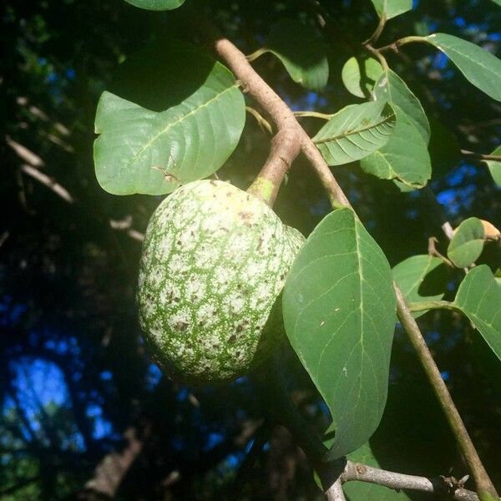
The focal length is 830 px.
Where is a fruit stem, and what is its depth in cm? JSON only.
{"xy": [275, 166], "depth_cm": 35.7}
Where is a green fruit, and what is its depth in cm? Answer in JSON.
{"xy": [213, 280], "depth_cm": 32.8}
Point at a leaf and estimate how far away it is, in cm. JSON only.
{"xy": [343, 323], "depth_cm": 31.1}
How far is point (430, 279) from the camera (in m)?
0.44
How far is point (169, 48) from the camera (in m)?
0.38
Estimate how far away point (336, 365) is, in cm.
30.6
